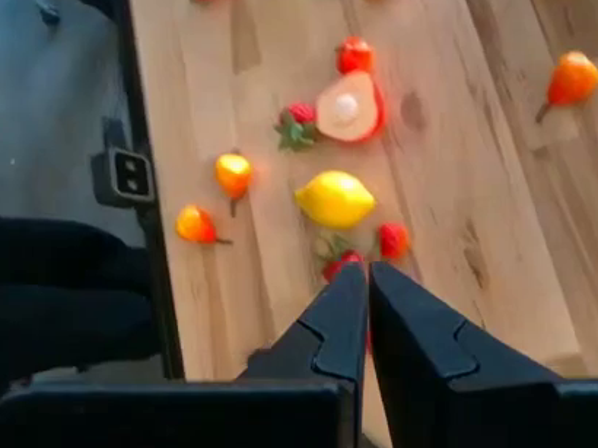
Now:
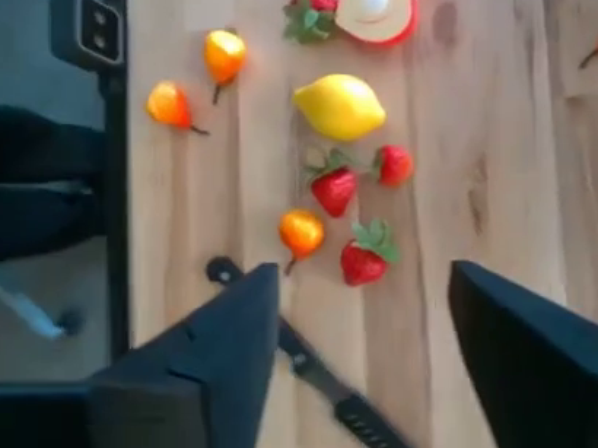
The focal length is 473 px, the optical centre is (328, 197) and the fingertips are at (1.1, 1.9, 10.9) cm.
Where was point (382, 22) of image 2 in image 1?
[356, 122]
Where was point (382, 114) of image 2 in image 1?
[371, 199]
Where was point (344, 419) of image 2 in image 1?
out of view
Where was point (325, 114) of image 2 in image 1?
[323, 208]
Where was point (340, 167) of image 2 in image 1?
[345, 251]
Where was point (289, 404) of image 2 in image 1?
out of view
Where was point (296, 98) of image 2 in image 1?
[298, 199]
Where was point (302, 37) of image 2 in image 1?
[294, 146]
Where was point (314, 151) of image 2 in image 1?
[320, 241]
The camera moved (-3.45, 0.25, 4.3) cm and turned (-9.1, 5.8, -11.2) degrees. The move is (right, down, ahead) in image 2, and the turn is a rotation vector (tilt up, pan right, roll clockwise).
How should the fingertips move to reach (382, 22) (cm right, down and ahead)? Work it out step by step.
Same point in image 1: (356, 122)
Lens distortion: small
Without the rotation = (356, 122) rotated by (9.1, -5.8, 11.2) degrees = (330, 46)
Disparity in x = 330 − 382 = -52 px
Pixels from centre = 330 − 328 = 2 px
Depth = (focal length × move right − pixels from centre × move ahead) / disparity = (473 × (-3.45) − 2 × 4.3) / (-52) = (-1631.85 − 8.6) / (-52) = -1640.45 / (-52) = 31.5 cm
Right of the camera = (x − centre x) × depth / focal length = (382 − 328) × 31.5 / 473 = 3.6 cm
Down from the camera = (y − centre y) × depth / focal length = (22 − 197) × 31.5 / 473 = -11.7 cm
Offset = (right, down, depth) − fingertips = (3.6, -11.7, 31.5) − (1.1, 1.9, 10.9) = (2.5, -13.6, 20.6) cm
If I closed now, would that point be between the fingertips? no
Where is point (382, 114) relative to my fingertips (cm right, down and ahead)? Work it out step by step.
Same point in image 1: (371, 199)
Lens distortion: small
Without the rotation = (371, 199) rotated by (9.1, -5.8, 11.2) degrees = (330, 128)
Disparity in x = 330 − 382 = -52 px
Pixels from centre = 330 − 328 = 2 px
Depth = (focal length × move right − pixels from centre × move ahead) / disparity = (473 × (-3.45) − 2 × 4.3) / (-52) = (-1631.85 − 8.6) / (-52) = -1640.45 / (-52) = 31.5 cm
Right of the camera = (x − centre x) × depth / focal length = (382 − 328) × 31.5 / 473 = 3.6 cm
Down from the camera = (y − centre y) × depth / focal length = (114 − 197) × 31.5 / 473 = -5.5 cm
Offset = (right, down, depth) − fingertips = (3.6, -5.5, 31.5) − (1.1, 1.9, 10.9) = (2.5, -7.4, 20.6) cm
If I closed now, would that point be between the fingertips? no
